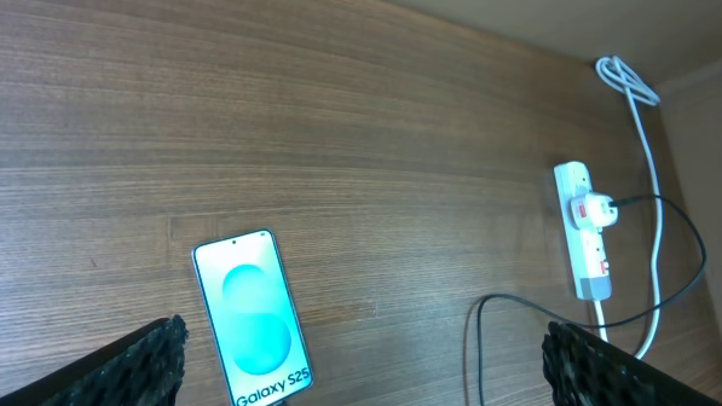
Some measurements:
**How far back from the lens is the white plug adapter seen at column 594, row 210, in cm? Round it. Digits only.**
53

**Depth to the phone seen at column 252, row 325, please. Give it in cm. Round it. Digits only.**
33

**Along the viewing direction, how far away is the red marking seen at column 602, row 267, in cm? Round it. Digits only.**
56

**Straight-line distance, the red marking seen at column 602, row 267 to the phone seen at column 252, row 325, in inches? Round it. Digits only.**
20

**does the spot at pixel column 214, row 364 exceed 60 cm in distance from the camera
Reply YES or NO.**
NO

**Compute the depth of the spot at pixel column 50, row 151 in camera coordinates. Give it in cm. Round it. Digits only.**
30

